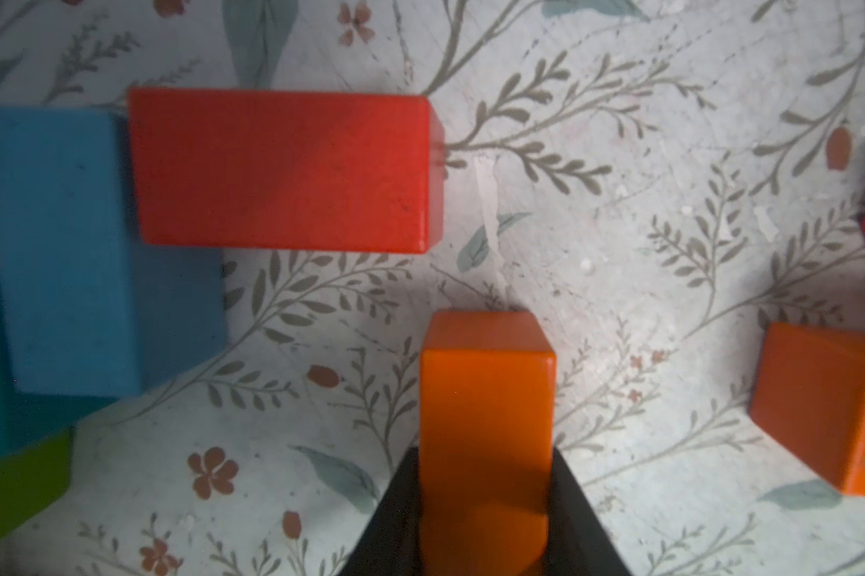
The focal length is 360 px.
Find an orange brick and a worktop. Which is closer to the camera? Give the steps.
Orange brick: pixel (487, 381), depth ≈ 7.4 cm
Worktop: pixel (606, 254), depth ≈ 9.9 cm
Comparison: 7.4 < 9.9
Answer: orange brick
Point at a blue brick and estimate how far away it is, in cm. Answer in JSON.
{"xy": [60, 254], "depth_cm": 7.2}
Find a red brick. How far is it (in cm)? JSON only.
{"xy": [283, 172], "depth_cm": 6.9}
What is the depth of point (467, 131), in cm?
9.5
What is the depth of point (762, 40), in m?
0.092
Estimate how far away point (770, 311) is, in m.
0.102
